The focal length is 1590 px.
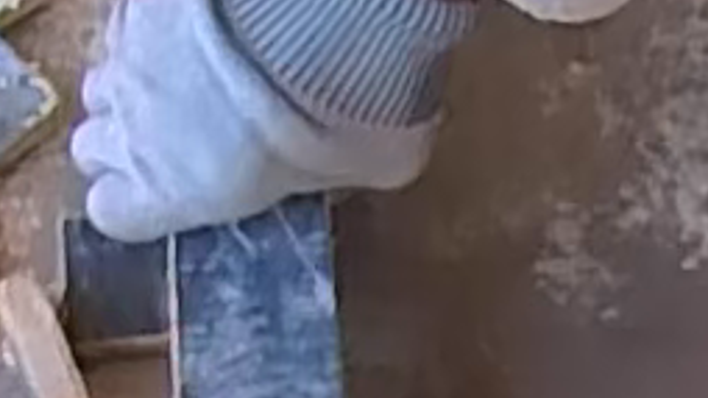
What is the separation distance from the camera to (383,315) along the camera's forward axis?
21.83 inches

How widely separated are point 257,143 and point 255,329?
0.059 m

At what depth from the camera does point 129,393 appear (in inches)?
21.34

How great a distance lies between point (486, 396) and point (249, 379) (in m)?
0.104

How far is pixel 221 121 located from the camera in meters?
0.465

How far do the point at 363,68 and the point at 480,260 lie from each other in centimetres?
12.6

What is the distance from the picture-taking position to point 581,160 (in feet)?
1.928

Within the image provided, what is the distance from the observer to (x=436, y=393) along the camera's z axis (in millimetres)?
545

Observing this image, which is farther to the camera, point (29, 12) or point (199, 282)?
point (29, 12)

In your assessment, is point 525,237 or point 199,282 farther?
point 525,237

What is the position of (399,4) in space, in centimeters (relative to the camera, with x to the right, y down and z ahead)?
(1.3, -5.5, 44.9)

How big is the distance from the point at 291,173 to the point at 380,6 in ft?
0.199

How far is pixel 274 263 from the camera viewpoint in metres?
0.493

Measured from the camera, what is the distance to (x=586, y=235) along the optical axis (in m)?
0.573

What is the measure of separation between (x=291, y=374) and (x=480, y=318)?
0.102m

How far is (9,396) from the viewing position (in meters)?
0.544

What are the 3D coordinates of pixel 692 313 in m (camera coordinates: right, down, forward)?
(0.119, 0.040, 0.563)

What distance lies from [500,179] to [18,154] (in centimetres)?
17.5

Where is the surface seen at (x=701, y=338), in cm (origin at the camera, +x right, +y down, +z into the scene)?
(12.1, 4.9, 55.9)

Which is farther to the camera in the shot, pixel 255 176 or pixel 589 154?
pixel 589 154

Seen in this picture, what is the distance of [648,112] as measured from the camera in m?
0.597
